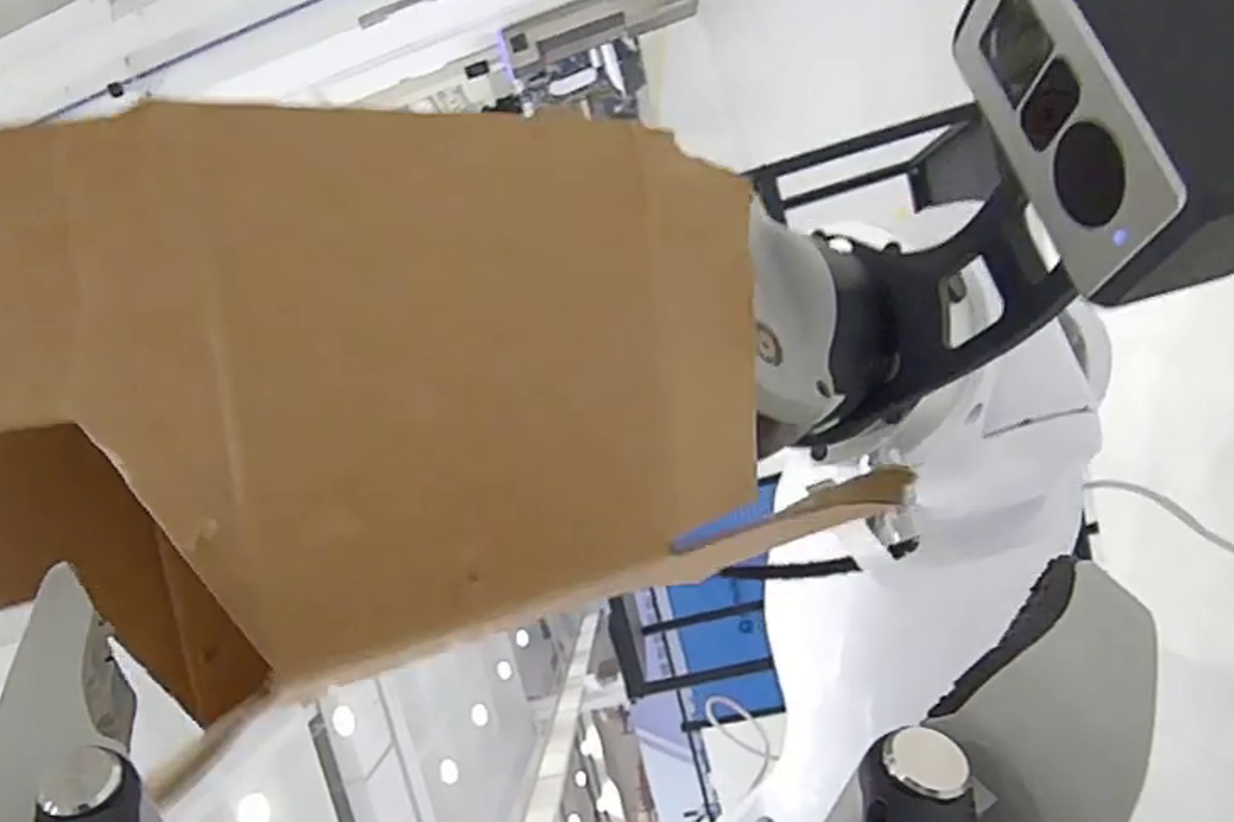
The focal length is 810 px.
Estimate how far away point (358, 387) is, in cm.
11.0
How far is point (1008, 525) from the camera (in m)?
0.274
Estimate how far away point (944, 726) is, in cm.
9.1
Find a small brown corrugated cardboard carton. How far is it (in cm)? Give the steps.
Pixel: (335, 394)
Edge pixels: (200, 105), (367, 670)
Span in pixels = √((367 - 200)² + (670 - 105)²) = 589 px
Real span ≈ 7.9 cm
Distance from the camera = focal length · real span / span in pixels = 810 · 7.9 / 589 = 10.9 cm
